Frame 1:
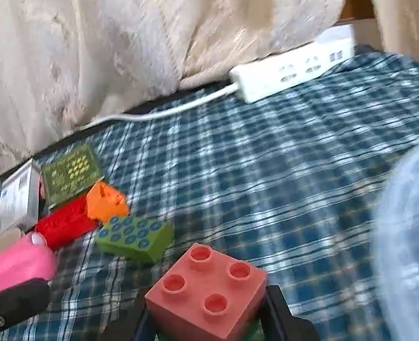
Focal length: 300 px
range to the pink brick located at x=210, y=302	9.4 centimeters
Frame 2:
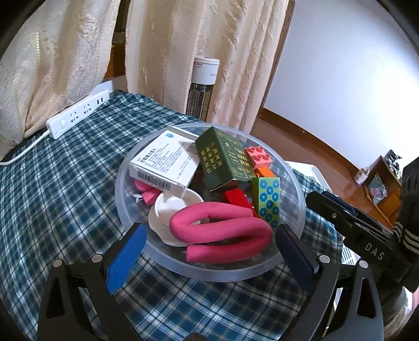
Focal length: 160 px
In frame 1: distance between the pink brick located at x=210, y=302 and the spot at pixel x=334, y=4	39.3 centimeters
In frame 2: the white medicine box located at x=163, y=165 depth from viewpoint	15.5 centimeters
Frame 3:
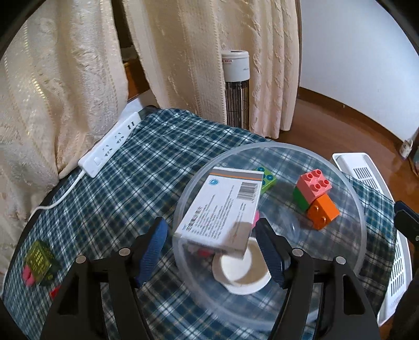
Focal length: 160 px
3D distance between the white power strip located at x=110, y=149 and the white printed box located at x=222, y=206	29.1 centimeters
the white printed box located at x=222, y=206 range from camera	15.1 centimeters
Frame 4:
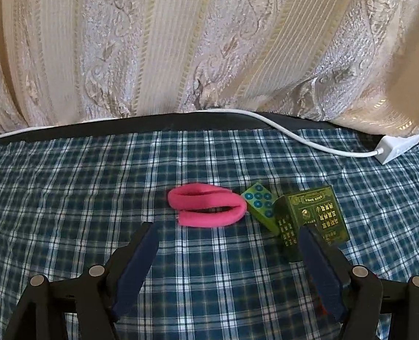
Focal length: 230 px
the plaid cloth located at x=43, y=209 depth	23.3 centimeters
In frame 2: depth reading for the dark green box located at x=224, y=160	15.6 centimeters
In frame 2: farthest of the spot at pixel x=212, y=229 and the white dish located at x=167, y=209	the white dish located at x=167, y=209
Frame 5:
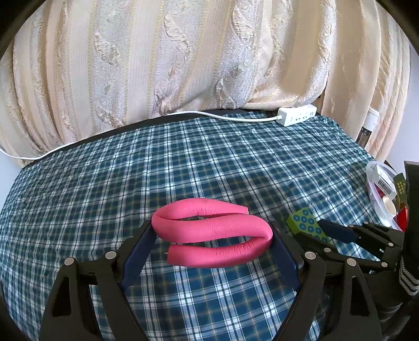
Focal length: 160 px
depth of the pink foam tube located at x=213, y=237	10.0 centimeters
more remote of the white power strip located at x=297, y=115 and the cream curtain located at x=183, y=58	the white power strip
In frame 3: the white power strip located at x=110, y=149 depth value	30.3 centimeters
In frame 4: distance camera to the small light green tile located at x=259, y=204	23.8 centimeters
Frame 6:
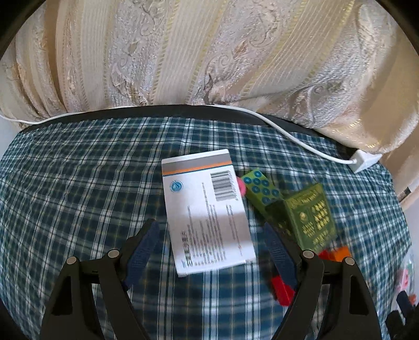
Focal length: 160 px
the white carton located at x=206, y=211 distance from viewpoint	12.7 centimeters
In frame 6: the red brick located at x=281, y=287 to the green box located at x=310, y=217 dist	6.8 centimeters
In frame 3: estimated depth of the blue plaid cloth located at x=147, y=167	26.9 centimeters
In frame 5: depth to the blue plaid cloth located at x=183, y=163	27.2 centimeters
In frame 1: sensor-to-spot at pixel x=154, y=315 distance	9.9 centimeters
